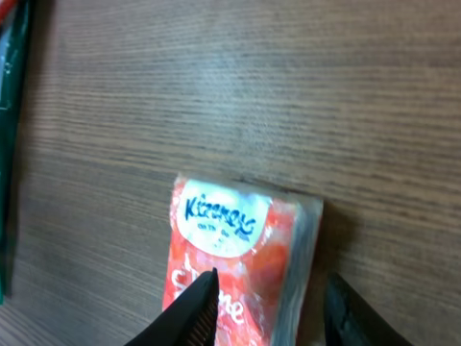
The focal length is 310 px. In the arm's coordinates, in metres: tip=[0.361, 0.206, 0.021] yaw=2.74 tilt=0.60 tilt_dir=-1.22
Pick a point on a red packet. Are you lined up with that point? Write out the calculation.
Red packet: pixel (245, 226)
Spot straight below the gripper: (283, 275)
Offset right in the image ≈ -0.014 m
Offset up in the image ≈ 0.016 m
Image right, in the arm's axes = (cos(yaw), sin(yaw)) = (cos(2.74), sin(2.74)) = (-0.920, 0.391)
Image up, in the arm's axes = (-sin(yaw), cos(yaw)) = (-0.391, -0.920)
Move = offset right · image right + offset up · image up = -0.014 · (-0.920, 0.391) + 0.016 · (-0.391, -0.920) = (0.007, -0.020) m
New position = tip + move = (0.361, 0.206) + (0.007, -0.020) = (0.368, 0.186) m
Distance to move = √(0.007² + (-0.020)²) = 0.021 m
Lined up (within 0.02 m)? 0.021 ≥ 0.02, so no
